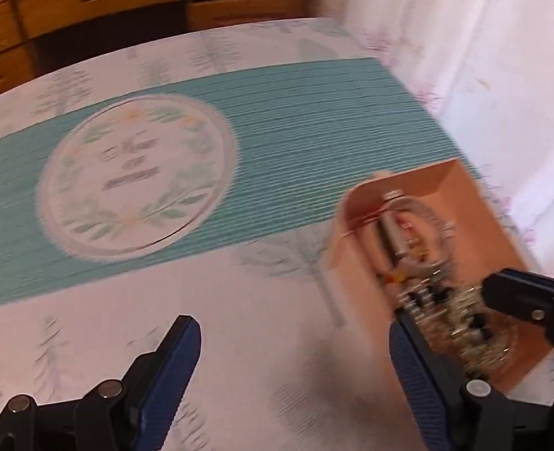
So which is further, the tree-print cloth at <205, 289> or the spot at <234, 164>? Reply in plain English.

Of the tree-print cloth at <205, 289> and the spot at <234, 164>, the more distant from the viewpoint is the spot at <234, 164>.

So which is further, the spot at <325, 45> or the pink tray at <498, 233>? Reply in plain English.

Of the spot at <325, 45> and the pink tray at <498, 233>, the more distant from the viewpoint is the spot at <325, 45>.

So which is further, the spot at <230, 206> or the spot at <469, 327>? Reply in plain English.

Of the spot at <230, 206> and the spot at <469, 327>, the more distant from the viewpoint is the spot at <230, 206>.

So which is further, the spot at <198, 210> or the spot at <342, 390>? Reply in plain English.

Of the spot at <198, 210> and the spot at <342, 390>, the more distant from the viewpoint is the spot at <198, 210>.

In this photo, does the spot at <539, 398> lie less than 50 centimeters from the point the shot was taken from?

Yes.

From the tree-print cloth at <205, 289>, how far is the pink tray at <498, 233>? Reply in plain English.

In the real scene, the tree-print cloth at <205, 289> and the pink tray at <498, 233> are separated by 23.0 centimeters, point to point.

